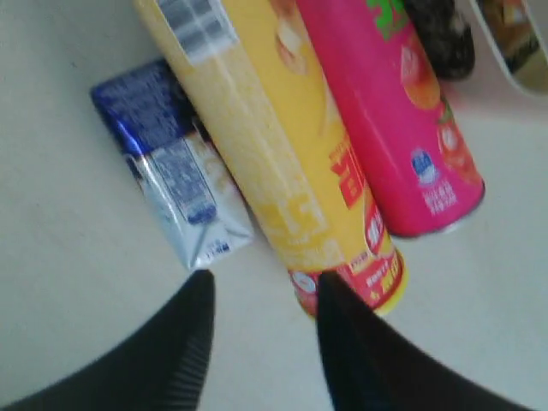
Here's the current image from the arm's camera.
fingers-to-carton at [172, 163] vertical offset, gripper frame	Up: 0.8 centimetres.
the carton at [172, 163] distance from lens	21.5 centimetres.
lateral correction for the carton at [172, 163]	Left.
